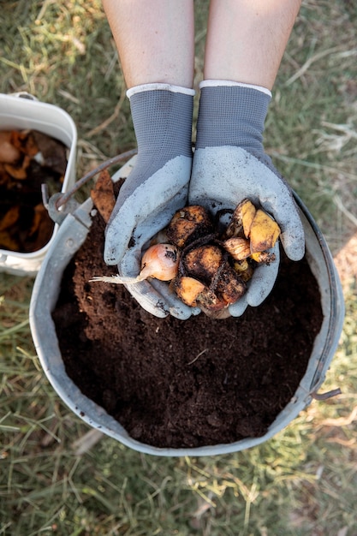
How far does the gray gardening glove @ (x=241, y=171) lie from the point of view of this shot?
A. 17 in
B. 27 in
B
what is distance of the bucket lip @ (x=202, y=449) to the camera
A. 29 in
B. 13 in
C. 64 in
A
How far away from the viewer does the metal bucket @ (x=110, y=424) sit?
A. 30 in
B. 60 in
A
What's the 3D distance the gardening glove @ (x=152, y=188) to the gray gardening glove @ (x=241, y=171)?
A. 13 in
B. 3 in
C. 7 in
B
